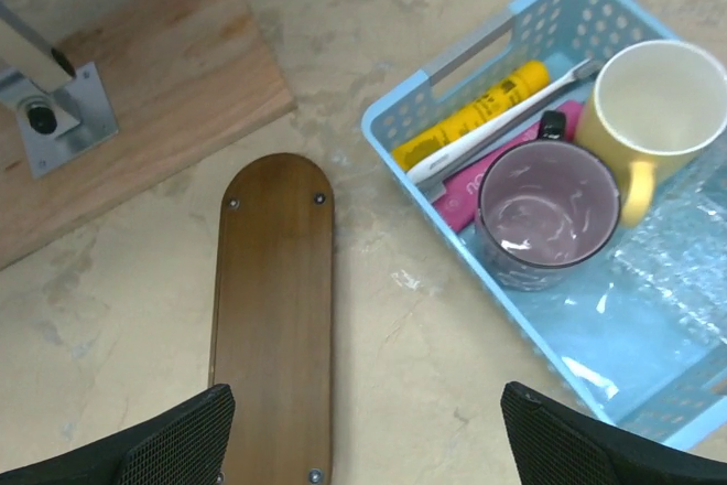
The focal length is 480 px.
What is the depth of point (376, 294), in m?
0.40
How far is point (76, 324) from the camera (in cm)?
44.4
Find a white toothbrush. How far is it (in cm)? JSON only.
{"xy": [440, 165], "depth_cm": 39.1}
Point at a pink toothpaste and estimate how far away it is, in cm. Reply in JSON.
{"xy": [455, 206], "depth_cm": 39.5}
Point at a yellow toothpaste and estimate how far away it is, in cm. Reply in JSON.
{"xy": [527, 79], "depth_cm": 39.4}
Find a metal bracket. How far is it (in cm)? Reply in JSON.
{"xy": [66, 120], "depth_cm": 46.7}
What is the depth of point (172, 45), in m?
0.49
